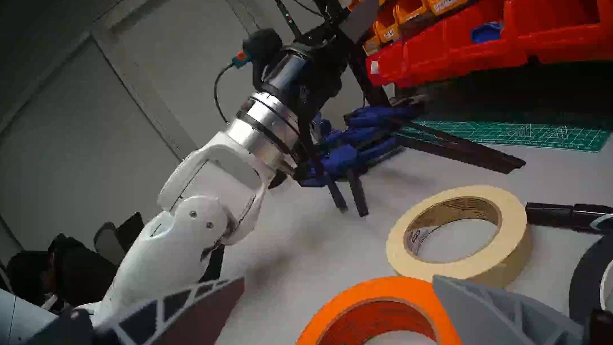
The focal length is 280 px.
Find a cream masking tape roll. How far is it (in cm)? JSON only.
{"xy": [495, 265], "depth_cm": 17.0}
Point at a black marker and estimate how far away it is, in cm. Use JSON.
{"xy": [591, 218], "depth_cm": 16.4}
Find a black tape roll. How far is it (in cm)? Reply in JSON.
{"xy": [588, 275], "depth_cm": 12.7}
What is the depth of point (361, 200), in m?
0.388
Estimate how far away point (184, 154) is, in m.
2.086
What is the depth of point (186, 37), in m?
1.880
